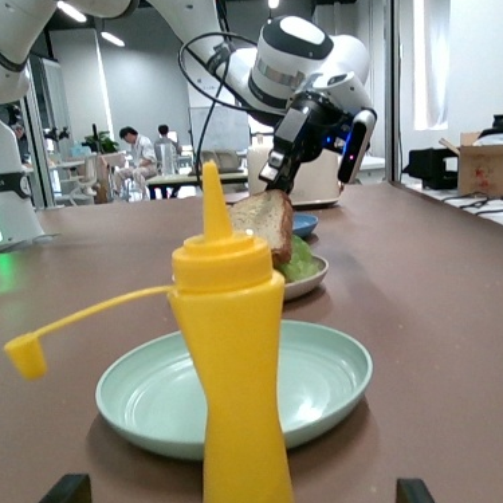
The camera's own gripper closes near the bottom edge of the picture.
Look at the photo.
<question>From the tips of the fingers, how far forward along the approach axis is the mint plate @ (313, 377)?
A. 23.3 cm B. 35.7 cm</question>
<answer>A</answer>
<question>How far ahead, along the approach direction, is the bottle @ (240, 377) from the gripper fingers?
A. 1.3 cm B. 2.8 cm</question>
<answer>B</answer>
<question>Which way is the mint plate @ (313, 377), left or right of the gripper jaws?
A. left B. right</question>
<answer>B</answer>
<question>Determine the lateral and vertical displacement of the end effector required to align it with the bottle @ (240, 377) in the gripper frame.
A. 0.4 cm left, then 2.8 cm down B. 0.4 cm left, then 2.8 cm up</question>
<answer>B</answer>
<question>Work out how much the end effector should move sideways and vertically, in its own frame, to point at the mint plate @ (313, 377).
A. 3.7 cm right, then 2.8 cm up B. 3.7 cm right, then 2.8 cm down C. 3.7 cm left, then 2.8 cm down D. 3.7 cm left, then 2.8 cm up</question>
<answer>B</answer>
